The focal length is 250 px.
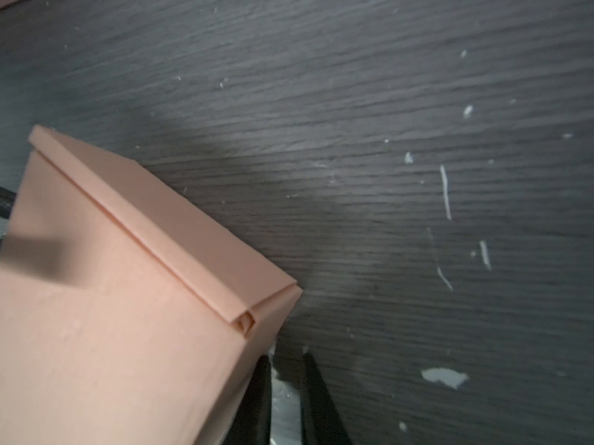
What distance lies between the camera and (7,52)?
156 millimetres

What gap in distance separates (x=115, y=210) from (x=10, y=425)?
103 mm

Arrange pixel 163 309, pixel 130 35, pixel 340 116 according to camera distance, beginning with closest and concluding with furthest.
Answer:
pixel 163 309
pixel 340 116
pixel 130 35

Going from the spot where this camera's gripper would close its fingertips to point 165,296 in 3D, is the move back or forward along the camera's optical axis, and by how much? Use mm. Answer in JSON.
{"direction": "back", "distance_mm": 23}

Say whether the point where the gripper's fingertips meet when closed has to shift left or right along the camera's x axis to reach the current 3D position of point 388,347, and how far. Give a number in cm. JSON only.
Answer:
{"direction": "right", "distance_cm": 3.7}

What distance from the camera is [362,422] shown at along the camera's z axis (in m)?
0.092

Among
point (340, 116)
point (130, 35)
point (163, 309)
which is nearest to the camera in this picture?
point (163, 309)

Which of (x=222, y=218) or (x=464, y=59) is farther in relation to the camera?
(x=222, y=218)

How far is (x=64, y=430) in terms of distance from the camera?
84 mm

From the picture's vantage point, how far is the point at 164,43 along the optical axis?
0.118 meters

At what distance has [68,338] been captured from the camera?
83 millimetres

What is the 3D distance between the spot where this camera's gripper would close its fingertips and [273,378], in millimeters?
13

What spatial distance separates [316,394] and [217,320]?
0.035m

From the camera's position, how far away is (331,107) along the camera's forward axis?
95mm

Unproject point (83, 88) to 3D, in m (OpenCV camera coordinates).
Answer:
(-0.119, -0.071, 0.135)

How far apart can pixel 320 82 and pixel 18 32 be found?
0.669 ft

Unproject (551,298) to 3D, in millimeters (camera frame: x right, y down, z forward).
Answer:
(75, 21, 76)

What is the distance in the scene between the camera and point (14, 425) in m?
0.095

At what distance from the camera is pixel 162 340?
71mm

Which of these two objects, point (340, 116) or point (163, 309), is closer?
point (163, 309)

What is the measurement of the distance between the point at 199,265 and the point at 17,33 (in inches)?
8.32

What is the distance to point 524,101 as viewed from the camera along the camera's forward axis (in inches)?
3.09

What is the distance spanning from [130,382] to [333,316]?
0.227 feet

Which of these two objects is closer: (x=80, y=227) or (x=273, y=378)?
(x=80, y=227)

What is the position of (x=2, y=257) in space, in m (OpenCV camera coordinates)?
(-0.116, 0.013, 0.093)

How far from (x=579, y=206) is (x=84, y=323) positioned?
0.156 meters

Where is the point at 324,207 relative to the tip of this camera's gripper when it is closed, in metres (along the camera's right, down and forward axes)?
(0.015, -0.057, 0.002)
